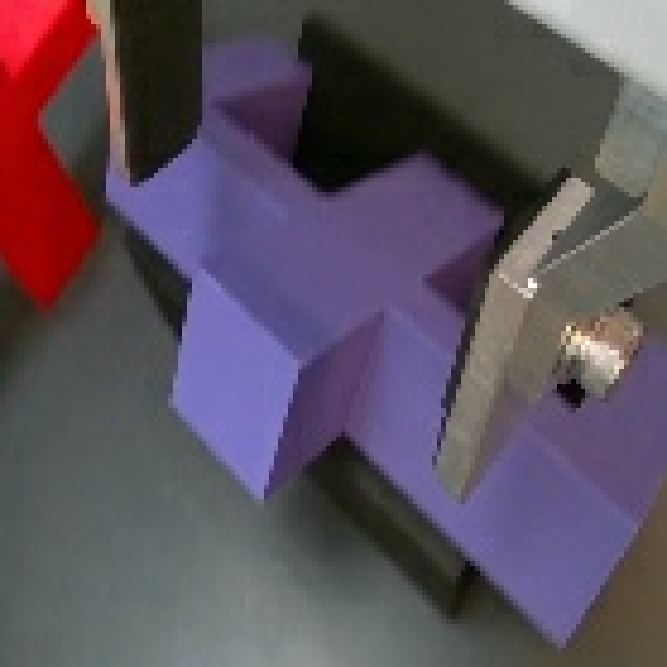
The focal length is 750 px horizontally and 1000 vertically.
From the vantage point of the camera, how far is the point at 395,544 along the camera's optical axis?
0.205 metres

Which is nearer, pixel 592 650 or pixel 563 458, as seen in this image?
pixel 563 458

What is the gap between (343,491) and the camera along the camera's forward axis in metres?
0.213

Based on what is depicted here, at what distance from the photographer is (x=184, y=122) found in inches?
6.99

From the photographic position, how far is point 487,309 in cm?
11.8

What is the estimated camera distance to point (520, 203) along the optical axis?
0.226 meters

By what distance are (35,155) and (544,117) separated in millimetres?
173

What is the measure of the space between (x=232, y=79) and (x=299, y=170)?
45 millimetres

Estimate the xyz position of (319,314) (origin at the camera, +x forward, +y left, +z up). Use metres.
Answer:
(0.164, 0.003, 0.003)

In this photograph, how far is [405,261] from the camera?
0.630 feet

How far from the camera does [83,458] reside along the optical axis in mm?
253

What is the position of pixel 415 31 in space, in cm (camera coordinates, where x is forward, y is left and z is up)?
(29.4, -3.0, 8.4)

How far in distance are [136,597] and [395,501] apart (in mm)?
98

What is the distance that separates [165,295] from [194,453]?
4.6 cm

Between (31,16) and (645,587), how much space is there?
0.729 feet

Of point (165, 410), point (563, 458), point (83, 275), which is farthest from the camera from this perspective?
point (83, 275)

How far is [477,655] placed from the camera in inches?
8.64

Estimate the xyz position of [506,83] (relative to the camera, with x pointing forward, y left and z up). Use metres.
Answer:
(0.282, -0.060, 0.066)

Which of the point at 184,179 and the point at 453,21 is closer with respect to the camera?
the point at 184,179

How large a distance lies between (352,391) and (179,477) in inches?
3.47

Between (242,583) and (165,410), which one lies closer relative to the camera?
(242,583)

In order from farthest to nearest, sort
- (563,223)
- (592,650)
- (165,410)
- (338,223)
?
(165,410), (592,650), (338,223), (563,223)

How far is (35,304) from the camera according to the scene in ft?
0.902
